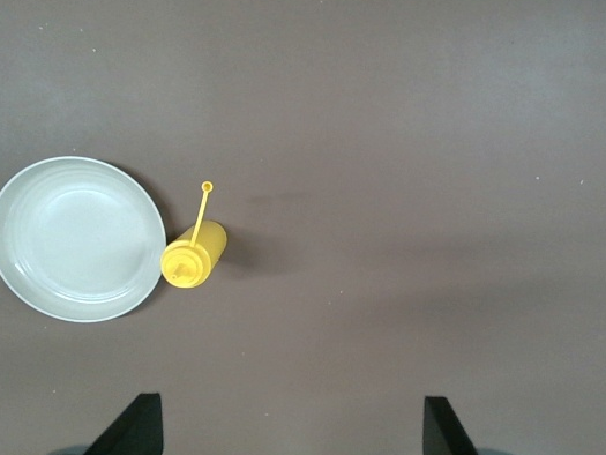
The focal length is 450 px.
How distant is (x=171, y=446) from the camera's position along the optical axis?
0.61 m

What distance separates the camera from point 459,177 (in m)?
0.57

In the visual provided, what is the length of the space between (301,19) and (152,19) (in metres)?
0.17

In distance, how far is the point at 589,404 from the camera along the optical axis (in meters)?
0.64

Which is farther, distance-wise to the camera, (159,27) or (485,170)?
(485,170)

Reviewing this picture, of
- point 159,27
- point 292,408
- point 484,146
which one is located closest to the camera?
point 159,27

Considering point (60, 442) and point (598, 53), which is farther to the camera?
point (60, 442)

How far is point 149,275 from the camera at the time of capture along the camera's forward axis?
555 mm

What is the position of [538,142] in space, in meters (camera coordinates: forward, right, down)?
(0.572, 0.309, -0.111)

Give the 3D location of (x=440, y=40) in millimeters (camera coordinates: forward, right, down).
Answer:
(547, 169, -229)

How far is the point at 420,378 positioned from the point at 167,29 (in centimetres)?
55.2

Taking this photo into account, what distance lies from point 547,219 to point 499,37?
0.25 m

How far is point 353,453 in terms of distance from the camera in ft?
2.06

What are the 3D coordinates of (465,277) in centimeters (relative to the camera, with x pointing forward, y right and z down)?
(59.4, 22.2, 6.8)

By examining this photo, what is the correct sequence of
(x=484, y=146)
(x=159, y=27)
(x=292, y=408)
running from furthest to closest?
1. (x=292, y=408)
2. (x=484, y=146)
3. (x=159, y=27)

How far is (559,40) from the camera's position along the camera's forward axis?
55.4cm

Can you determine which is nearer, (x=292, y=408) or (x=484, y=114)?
(x=484, y=114)

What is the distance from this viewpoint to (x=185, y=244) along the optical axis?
0.43 meters

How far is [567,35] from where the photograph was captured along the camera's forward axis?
554mm

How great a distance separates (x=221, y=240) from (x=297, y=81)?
21.2cm

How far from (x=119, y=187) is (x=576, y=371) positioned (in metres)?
0.68

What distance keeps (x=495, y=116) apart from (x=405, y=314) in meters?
0.28

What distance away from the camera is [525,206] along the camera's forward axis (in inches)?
22.99
